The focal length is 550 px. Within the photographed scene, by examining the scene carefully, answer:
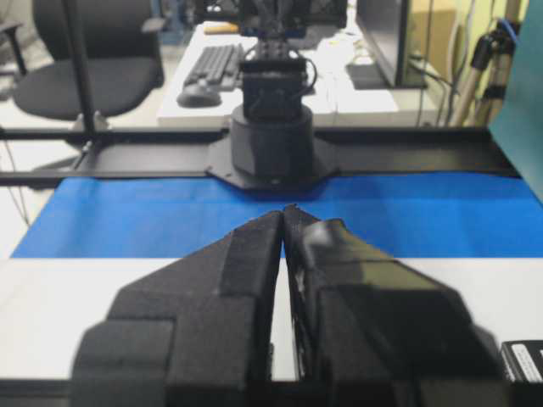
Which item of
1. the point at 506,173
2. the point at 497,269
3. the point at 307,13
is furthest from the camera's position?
the point at 506,173

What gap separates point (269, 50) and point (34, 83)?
1.451 metres

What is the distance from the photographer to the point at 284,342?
0.421 metres

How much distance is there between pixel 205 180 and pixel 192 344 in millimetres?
723

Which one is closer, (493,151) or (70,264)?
(70,264)

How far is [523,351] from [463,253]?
32.0 cm

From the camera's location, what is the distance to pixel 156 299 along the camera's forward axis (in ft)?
0.285

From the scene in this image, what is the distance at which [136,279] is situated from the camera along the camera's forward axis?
0.095 metres

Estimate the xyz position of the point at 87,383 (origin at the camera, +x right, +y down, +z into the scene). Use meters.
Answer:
(-0.026, 0.025, 0.079)

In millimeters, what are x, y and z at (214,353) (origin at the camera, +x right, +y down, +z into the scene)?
(-8, 20, 79)

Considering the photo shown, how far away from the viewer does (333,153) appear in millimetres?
850

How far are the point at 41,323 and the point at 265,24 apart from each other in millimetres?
418

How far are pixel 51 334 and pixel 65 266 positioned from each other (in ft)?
0.293

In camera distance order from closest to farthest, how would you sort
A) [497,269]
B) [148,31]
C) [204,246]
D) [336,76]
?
[204,246] < [497,269] < [336,76] < [148,31]

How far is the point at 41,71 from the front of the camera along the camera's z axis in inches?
79.61

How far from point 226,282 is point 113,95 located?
5.955ft

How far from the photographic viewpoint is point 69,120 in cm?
171.4

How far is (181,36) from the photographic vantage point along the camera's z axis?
3.622 meters

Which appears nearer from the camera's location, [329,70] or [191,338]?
[191,338]

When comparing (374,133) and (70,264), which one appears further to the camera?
(374,133)

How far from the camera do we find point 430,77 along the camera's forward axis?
1.254 meters

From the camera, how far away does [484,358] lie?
78mm

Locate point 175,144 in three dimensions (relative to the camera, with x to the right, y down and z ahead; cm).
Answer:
(-15.4, -11.0, 91.1)
